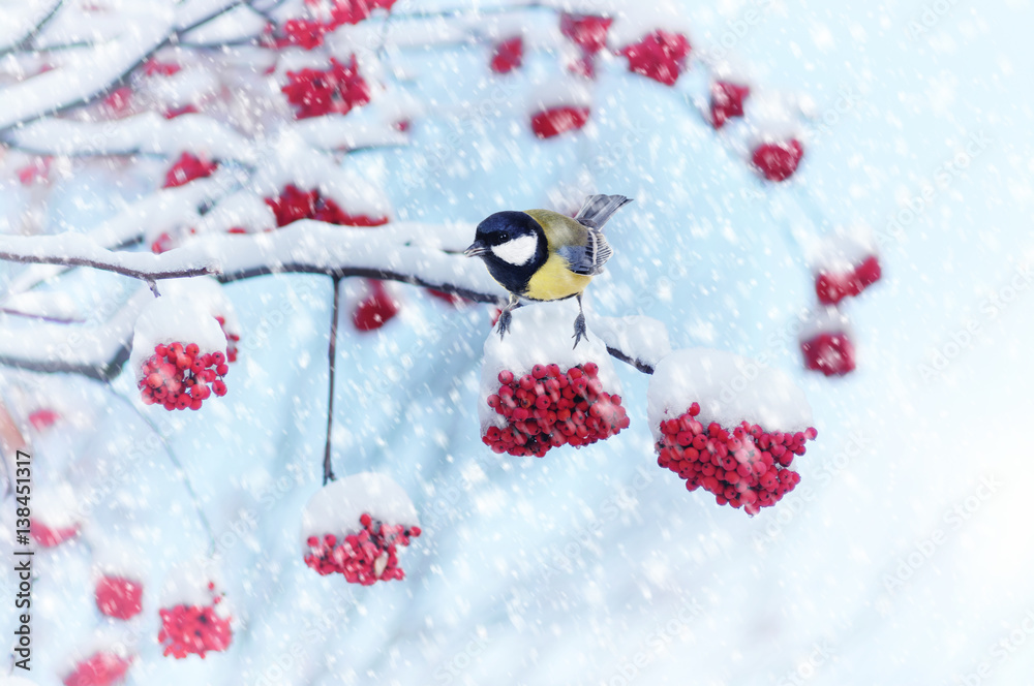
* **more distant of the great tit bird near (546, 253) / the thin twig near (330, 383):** the great tit bird
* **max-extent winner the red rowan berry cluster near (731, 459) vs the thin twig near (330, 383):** the thin twig
